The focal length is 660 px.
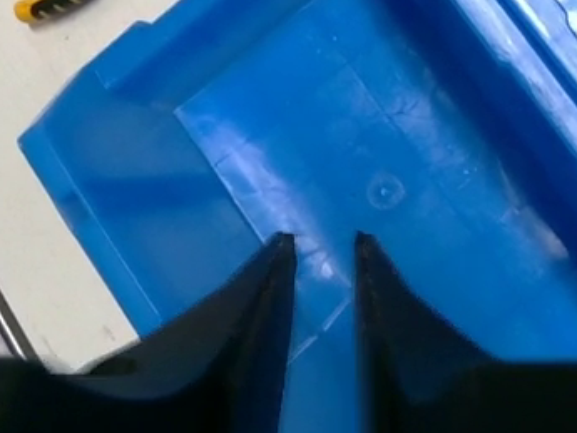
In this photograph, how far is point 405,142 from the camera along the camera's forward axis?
294 mm

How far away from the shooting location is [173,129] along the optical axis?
31.3 centimetres

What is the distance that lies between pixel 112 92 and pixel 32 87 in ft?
0.32

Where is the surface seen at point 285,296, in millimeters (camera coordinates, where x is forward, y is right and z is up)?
(123, 0, -15)

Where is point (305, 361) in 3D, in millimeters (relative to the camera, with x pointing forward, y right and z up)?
(282, 8, -61)

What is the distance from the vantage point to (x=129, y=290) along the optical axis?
0.708 feet

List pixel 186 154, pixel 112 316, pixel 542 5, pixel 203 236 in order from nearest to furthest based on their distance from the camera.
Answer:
pixel 542 5 → pixel 203 236 → pixel 186 154 → pixel 112 316

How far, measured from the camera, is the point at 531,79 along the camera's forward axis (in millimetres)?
174

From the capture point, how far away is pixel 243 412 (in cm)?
7.7

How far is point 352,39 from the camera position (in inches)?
11.75

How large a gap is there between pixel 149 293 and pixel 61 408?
0.18m

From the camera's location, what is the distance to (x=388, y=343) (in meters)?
0.09

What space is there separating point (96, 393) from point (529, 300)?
10.46 inches

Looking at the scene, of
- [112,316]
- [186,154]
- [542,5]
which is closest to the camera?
[542,5]

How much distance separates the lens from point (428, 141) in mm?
290

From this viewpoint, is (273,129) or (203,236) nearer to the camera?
(203,236)

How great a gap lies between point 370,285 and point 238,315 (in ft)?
0.08

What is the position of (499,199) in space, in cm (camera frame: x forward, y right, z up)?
(28.2, 9.3, 0.7)

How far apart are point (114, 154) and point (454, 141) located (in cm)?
14.3

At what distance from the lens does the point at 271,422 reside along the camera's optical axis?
4.22 inches

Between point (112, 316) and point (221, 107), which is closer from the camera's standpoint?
point (221, 107)

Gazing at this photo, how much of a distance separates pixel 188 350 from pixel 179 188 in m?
0.20
